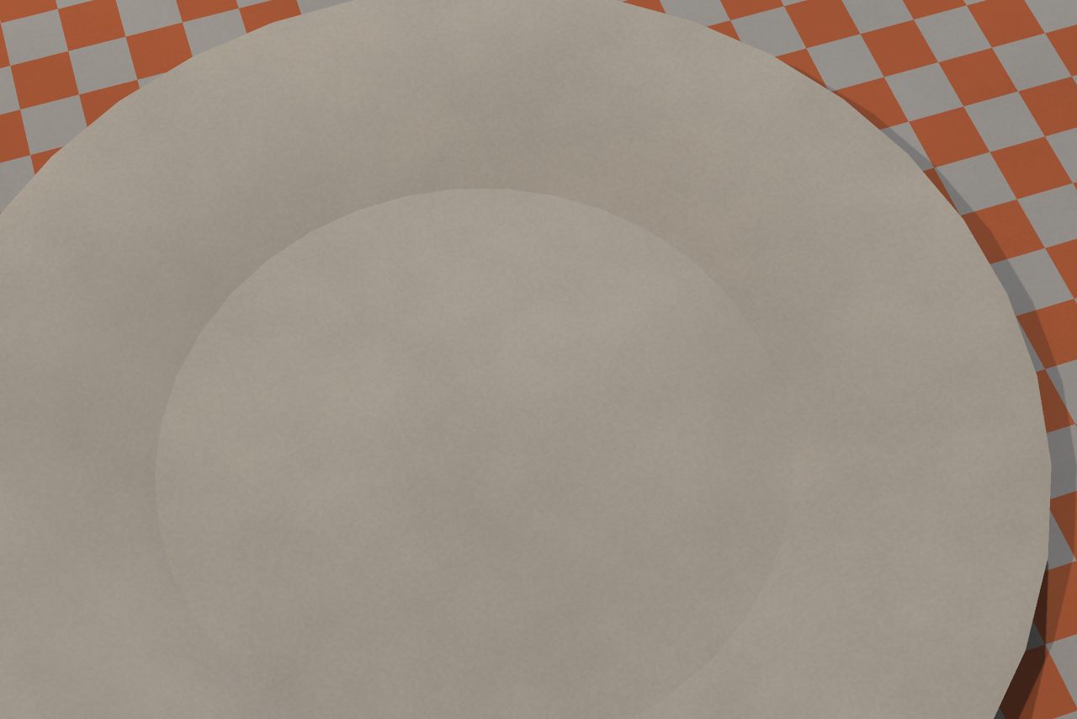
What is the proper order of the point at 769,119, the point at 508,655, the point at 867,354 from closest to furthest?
1. the point at 508,655
2. the point at 867,354
3. the point at 769,119

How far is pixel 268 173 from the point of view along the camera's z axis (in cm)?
35.8

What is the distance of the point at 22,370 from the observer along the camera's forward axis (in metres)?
0.332

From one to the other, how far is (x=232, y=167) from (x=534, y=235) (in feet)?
0.210

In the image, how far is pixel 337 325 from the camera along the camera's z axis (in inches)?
13.61

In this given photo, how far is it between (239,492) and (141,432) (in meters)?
0.023

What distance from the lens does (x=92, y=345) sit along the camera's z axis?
337 millimetres

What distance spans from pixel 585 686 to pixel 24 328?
5.07 inches

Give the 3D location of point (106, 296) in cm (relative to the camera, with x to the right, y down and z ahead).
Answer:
(-8.5, -1.2, 34.2)

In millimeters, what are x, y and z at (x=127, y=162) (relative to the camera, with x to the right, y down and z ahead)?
(-84, -40, 355)

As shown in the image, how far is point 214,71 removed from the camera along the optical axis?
0.365 metres

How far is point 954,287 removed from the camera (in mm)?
337

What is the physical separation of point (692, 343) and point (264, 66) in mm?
109

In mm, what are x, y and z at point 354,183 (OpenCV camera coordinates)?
(-38, -37, 361)

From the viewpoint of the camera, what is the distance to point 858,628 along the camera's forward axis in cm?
30.6

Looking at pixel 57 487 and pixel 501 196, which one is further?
pixel 501 196

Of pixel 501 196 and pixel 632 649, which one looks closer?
pixel 632 649

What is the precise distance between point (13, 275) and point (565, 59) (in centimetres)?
12.2

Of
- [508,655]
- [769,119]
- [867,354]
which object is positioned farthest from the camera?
[769,119]

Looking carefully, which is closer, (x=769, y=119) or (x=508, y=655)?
(x=508, y=655)

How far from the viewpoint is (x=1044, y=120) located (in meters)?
0.375

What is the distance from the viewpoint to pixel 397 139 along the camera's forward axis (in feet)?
1.193

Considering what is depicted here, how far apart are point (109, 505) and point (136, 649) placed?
30 millimetres
